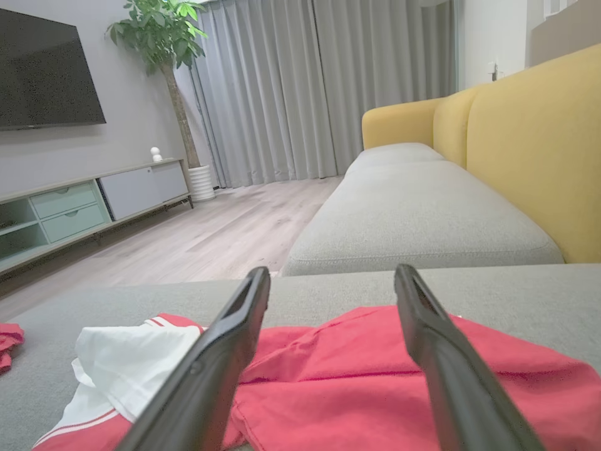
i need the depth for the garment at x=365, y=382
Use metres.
0.20
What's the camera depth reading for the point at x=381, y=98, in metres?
3.36
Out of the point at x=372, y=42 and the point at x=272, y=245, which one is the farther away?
point at x=372, y=42
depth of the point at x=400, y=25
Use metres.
3.11
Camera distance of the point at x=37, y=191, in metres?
1.84
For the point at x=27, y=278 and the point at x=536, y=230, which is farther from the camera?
point at x=27, y=278
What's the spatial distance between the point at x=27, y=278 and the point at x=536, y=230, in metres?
2.54
